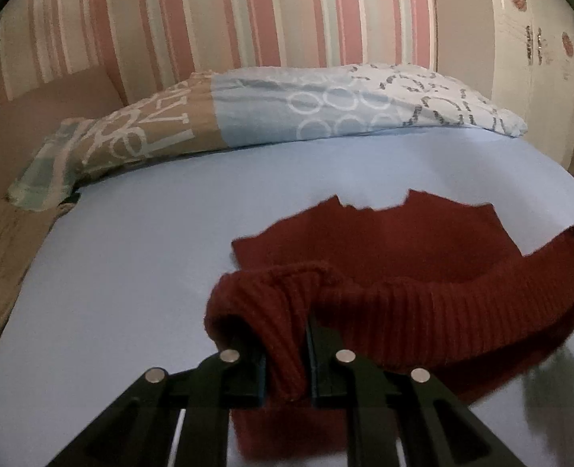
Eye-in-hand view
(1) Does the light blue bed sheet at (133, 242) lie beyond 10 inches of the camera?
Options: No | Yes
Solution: Yes
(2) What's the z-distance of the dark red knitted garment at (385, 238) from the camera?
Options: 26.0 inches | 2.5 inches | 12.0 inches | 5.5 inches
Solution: 12.0 inches
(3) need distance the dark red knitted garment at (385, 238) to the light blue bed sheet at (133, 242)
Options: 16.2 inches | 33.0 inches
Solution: 16.2 inches
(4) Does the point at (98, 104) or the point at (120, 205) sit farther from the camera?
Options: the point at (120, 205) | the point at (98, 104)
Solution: the point at (98, 104)
